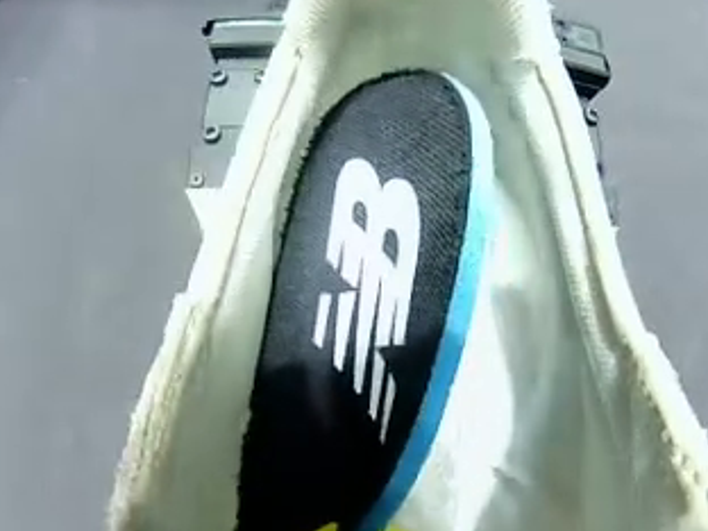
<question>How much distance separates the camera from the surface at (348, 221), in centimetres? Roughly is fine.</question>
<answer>10</answer>
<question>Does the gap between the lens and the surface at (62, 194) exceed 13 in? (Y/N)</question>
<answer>N</answer>
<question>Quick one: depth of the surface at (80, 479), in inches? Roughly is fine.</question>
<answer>6</answer>
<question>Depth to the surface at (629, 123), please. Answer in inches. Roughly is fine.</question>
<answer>8</answer>
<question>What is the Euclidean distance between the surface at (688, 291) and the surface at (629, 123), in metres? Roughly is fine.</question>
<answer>0.08</answer>
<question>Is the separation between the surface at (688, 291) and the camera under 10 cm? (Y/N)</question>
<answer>N</answer>
